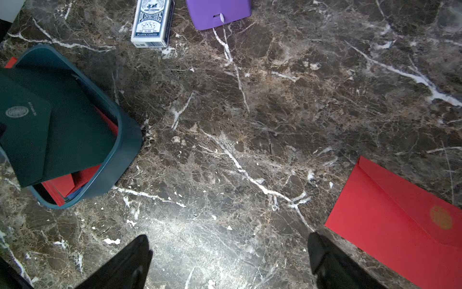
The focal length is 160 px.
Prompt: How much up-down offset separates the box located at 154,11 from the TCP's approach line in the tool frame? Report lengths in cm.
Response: 16.6 cm up

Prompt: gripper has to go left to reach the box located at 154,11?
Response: yep

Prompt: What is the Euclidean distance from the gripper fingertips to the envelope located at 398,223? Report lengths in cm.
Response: 26.9 cm

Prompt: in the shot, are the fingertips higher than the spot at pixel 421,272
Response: yep

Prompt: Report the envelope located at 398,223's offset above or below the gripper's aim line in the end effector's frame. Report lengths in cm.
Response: 9.7 cm down

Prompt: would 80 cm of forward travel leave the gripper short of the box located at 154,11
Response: nope

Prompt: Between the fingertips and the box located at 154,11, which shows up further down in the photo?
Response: the fingertips

